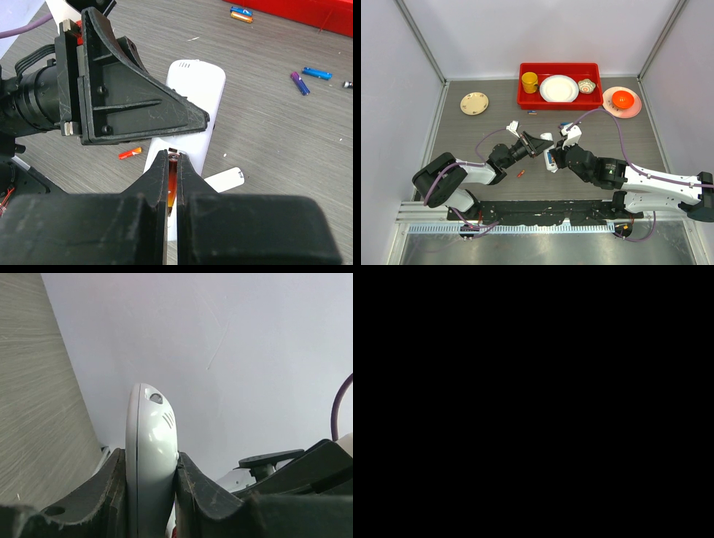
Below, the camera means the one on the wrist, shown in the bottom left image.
1. I'd like the distance from the camera to the spot at [109, 507]. Report lengths in inches.
3.0
2. Is it the spot at [240, 463] or the remote at pixel [150, 457] that's closer to the camera?
remote at pixel [150, 457]
3. From this vantage point, how far off is the spot at [29, 286] in inches?
20.7
4. How far does the spot at [111, 518] lie from the point of view of this shot in inches?
3.0
5. What's the as-the-crow-flies distance from the remote at pixel [150, 457] to the spot at [73, 515] in inches?
1.6
6. What's the straight distance from the spot at [29, 286] over to the spot at [82, 400] in inches?
9.8
7. How far is it from the spot at [240, 463] over to the spot at [111, 518] in inches?
20.4
